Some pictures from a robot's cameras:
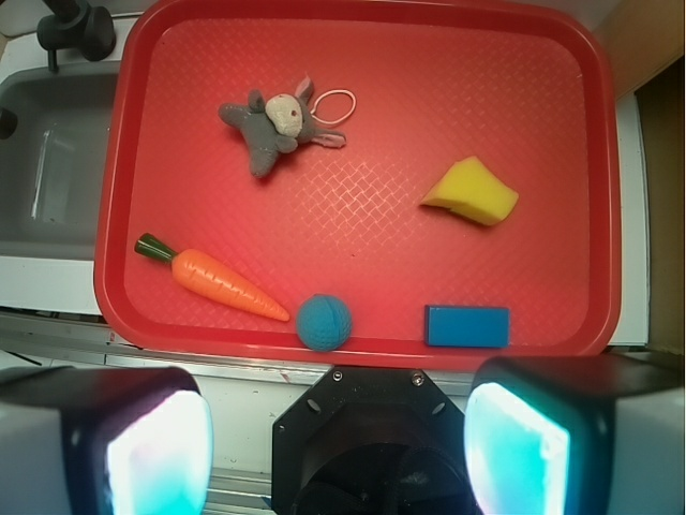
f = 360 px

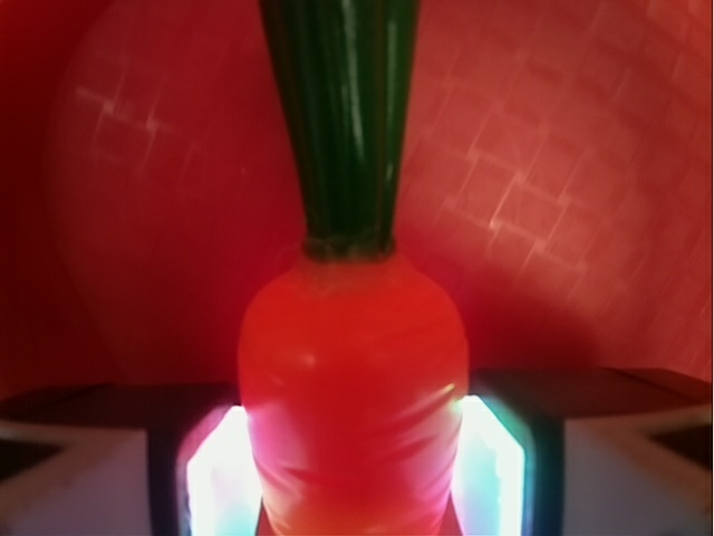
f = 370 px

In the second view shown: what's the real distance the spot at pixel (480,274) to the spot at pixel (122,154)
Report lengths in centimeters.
6.7cm.

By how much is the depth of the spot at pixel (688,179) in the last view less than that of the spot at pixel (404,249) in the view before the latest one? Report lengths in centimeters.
22.1cm.

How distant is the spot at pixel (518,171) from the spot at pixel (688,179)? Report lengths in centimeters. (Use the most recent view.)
3.5cm.

